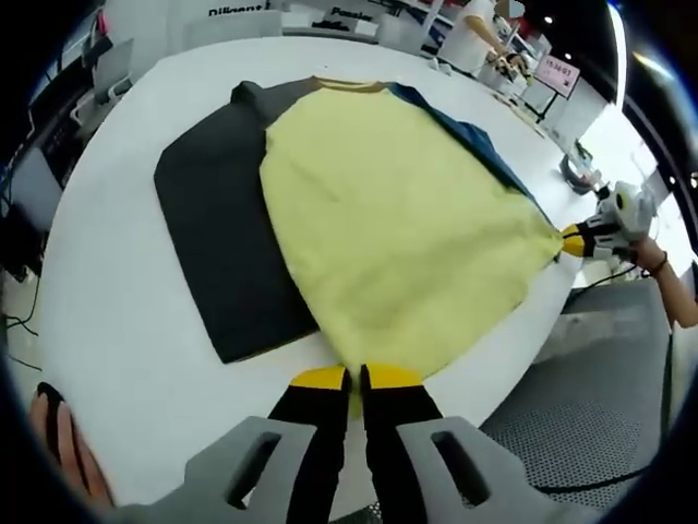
Do you have the dark template in sight? Yes.
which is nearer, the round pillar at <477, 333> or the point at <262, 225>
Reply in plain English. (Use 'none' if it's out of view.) none
Is the separation between the yellow shirt at <392, 218> and the camera under 40 cm? (Use 'none' if it's out of view.) Yes.
